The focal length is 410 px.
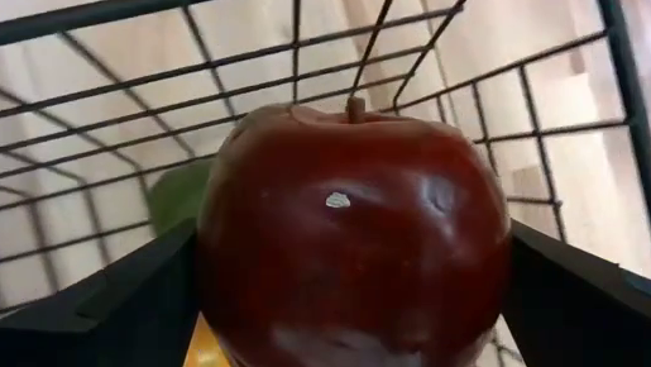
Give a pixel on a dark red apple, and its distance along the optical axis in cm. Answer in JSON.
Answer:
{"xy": [350, 242], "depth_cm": 7.7}

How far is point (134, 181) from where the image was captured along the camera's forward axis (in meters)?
0.213

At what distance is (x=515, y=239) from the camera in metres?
0.093

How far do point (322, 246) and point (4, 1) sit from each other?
0.228 m

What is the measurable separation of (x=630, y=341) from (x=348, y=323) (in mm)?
46

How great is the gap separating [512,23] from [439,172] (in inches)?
7.90

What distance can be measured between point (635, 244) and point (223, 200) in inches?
10.58

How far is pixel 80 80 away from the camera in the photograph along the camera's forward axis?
0.678 feet

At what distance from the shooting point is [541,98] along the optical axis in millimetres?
240

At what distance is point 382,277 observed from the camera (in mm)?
78

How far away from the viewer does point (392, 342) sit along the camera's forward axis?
8.1 cm

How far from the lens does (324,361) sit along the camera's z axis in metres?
0.084

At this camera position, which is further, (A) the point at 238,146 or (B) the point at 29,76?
(B) the point at 29,76

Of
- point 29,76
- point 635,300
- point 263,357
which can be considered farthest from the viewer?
point 29,76

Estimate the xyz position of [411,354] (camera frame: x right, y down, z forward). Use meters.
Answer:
(0.017, 0.033, 0.082)

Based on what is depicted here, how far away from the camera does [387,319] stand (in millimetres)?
80

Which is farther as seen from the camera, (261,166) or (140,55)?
(140,55)

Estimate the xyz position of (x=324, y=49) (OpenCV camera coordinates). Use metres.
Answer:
(-0.001, -0.073, 0.222)
